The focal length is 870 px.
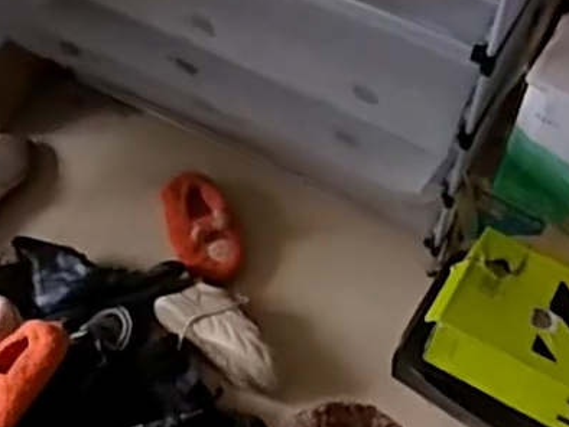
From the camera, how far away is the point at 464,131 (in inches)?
48.35

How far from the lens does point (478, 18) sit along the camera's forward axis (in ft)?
3.59

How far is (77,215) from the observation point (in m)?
1.71

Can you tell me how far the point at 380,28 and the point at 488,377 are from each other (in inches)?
21.60

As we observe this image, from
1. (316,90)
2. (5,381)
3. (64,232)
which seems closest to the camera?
(316,90)

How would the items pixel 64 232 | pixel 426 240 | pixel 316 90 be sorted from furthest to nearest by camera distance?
pixel 64 232 > pixel 426 240 > pixel 316 90

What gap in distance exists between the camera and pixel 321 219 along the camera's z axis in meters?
1.62

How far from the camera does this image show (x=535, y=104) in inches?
42.83

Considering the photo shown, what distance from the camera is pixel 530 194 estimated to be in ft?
4.13

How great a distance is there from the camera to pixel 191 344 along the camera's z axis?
59.04 inches

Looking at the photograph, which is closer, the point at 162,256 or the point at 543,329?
the point at 543,329

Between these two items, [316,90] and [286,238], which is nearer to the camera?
[316,90]

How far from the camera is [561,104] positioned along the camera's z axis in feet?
3.47

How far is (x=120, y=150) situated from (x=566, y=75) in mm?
1010

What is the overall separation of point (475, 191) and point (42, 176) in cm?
87.0

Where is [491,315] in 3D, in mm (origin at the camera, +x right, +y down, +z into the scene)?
(309, 151, 1293)

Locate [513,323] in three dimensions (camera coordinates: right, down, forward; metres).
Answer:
(0.341, 0.164, 1.295)

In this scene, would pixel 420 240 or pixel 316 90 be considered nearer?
pixel 316 90

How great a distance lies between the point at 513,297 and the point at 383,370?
1.233 ft

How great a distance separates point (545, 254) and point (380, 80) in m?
0.41

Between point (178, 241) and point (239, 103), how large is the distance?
409 mm

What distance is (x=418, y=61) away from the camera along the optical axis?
1122 mm

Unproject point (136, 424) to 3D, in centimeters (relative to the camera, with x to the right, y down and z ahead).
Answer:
(-23.2, 33.1, 140.3)
